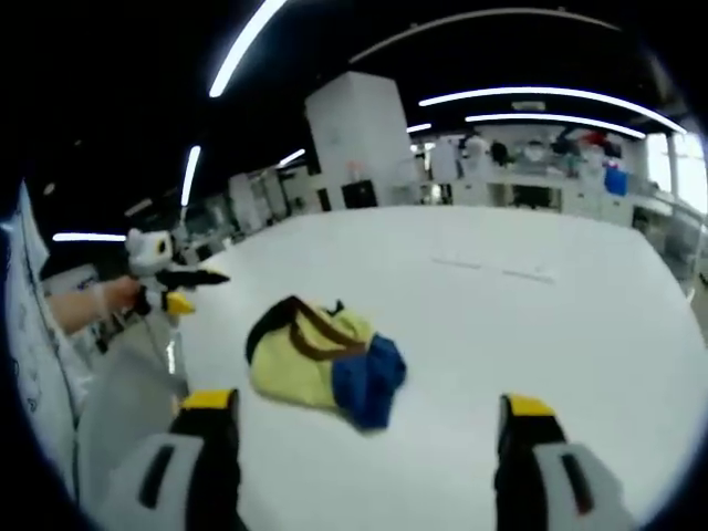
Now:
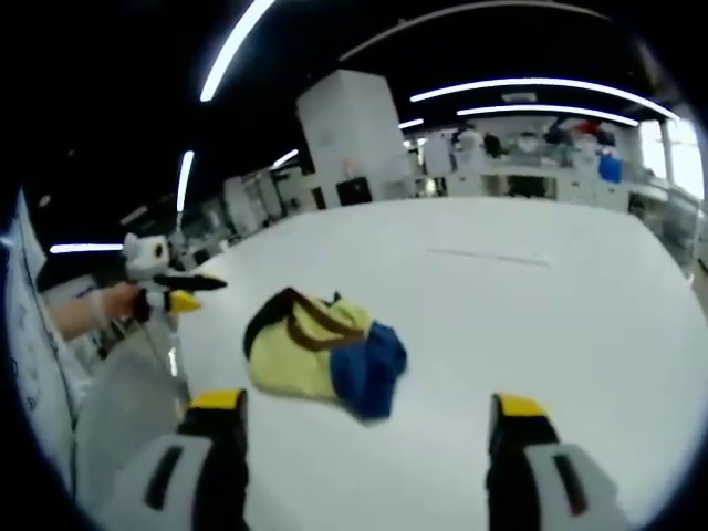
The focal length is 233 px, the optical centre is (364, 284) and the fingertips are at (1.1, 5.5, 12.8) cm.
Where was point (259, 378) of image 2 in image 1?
[260, 384]
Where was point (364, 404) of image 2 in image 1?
[364, 415]
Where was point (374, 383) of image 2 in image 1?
[374, 395]
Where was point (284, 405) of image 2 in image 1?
[285, 412]
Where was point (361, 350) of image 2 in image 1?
[362, 362]
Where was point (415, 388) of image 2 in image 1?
[415, 399]
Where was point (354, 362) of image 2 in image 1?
[355, 374]
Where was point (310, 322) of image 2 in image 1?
[313, 332]
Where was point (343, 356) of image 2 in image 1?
[345, 368]
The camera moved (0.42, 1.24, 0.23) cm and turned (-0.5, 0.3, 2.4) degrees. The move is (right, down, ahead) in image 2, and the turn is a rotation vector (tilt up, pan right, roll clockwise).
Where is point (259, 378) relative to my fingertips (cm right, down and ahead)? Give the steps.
In image 1: (260, 384)
Lens distortion: too large to triangulate
Estimated depth ≈ 27.5 cm
Right of the camera ≈ -14.3 cm
Down from the camera ≈ 12.8 cm
Offset = (right, down, depth) − fingertips = (-14.3, 12.8, 27.5) − (1.1, 5.5, 12.8) = (-15.4, 7.3, 14.7) cm
If I closed now, would that point be between the fingertips? no
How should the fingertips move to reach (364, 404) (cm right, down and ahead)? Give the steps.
In image 1: (364, 415)
Lens distortion: too large to triangulate
Estimated depth ≈ 21.1 cm
Right of the camera ≈ 0.0 cm
Down from the camera ≈ 12.0 cm
Offset = (right, down, depth) − fingertips = (0.0, 12.0, 21.1) − (1.1, 5.5, 12.8) = (-1.1, 6.5, 8.3) cm
If I closed now, would that point be between the fingertips? no
